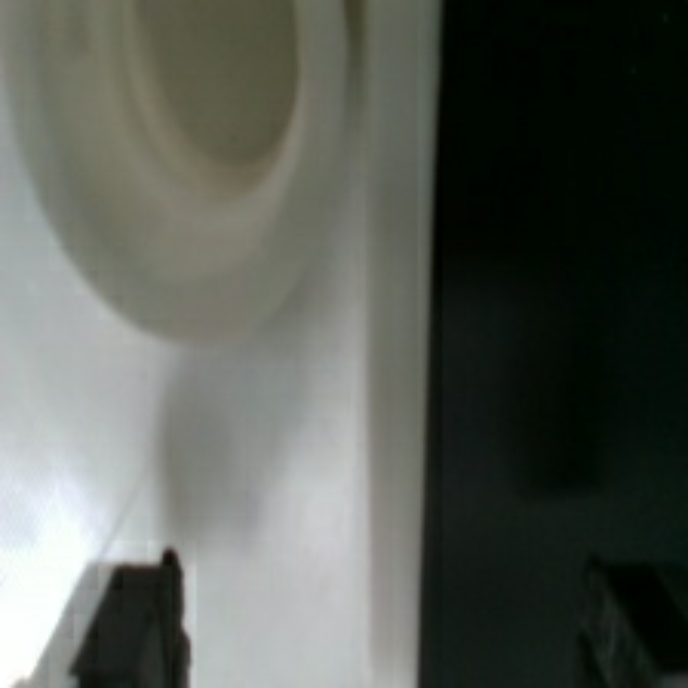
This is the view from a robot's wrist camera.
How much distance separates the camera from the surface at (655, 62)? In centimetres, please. 8.6 centimetres
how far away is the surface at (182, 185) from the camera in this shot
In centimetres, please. 8.8 centimetres
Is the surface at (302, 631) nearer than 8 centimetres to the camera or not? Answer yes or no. No
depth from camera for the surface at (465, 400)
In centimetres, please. 10.0 centimetres
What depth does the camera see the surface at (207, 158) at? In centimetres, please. 8.8 centimetres
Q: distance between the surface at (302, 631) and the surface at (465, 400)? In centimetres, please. 4.9 centimetres
